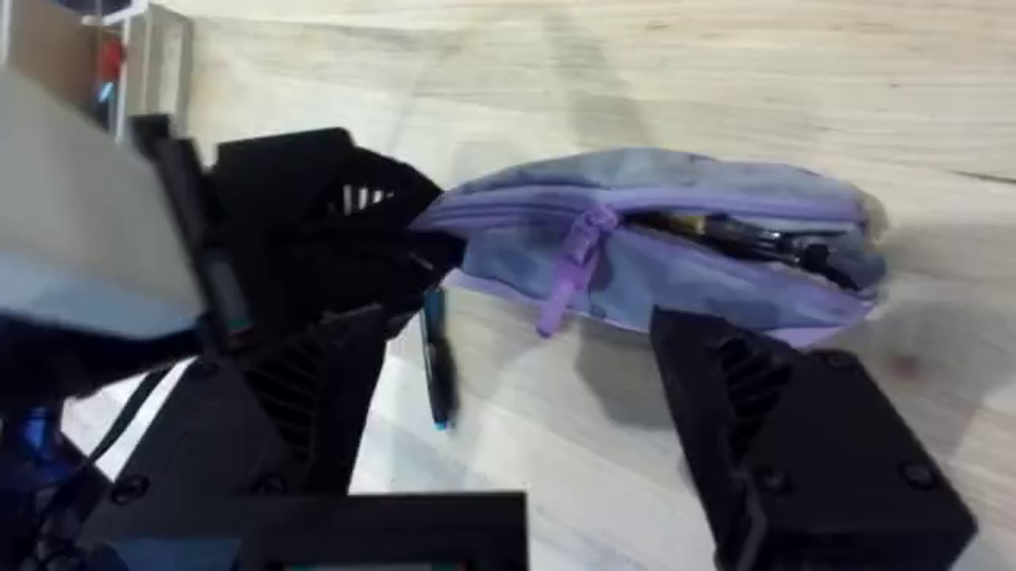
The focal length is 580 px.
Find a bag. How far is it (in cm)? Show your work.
Pixel: (667, 272)
Edges: (460, 237), (879, 253)
Size in pixels = √((879 − 460)² + (253 − 237)²) = 419 px
Real size ≈ 17.4 cm
Depth = focal length × real size ÷ size in pixels = 580 × 17.4 ÷ 419 = 24.1 cm
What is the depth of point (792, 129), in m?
0.282
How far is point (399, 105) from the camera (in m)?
0.424
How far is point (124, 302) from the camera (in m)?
0.152
